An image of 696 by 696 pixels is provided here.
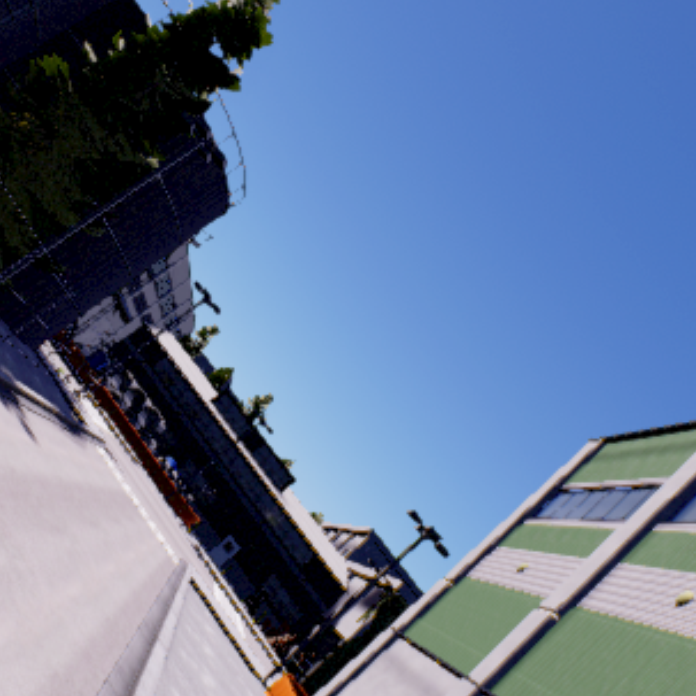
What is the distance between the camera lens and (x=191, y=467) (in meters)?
68.9

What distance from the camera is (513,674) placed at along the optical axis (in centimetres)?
1897

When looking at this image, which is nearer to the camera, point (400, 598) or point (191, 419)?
point (400, 598)

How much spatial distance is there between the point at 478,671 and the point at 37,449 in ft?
39.0

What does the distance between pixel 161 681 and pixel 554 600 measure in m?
9.56

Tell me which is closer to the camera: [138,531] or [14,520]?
[14,520]

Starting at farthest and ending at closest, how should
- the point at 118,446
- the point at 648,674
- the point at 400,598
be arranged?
the point at 400,598, the point at 118,446, the point at 648,674

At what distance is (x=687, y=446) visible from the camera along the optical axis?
23.7 m

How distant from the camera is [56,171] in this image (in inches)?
936

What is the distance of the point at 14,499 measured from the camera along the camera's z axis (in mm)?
12941

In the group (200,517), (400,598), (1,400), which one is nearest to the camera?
(1,400)

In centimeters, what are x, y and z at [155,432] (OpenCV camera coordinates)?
(-1726, 730, 6442)

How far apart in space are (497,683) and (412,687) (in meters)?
3.91

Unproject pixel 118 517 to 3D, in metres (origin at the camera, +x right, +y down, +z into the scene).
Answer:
(-7.99, 5.72, 25.29)

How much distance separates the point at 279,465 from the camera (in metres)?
73.4

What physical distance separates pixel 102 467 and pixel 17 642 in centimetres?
2337

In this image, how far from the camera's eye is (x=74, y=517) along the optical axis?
17.4 meters

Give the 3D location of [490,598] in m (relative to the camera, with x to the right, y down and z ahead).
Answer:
(3.74, 6.99, 24.11)

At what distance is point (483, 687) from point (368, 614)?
43616 millimetres

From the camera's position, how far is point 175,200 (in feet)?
107

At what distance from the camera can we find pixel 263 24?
27218 mm

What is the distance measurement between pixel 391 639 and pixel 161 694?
12345mm

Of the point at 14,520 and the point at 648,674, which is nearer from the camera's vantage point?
the point at 14,520
